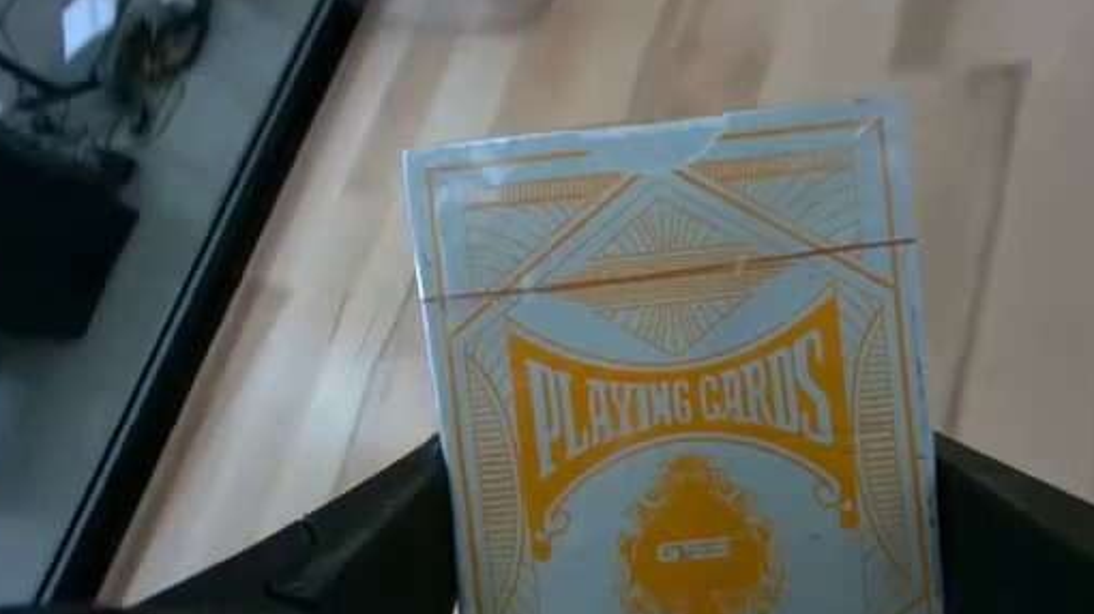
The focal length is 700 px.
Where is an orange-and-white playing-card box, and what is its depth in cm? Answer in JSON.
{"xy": [670, 297], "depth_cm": 8.9}
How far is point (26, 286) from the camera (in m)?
2.110
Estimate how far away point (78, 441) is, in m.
2.019
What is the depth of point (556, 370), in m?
0.089
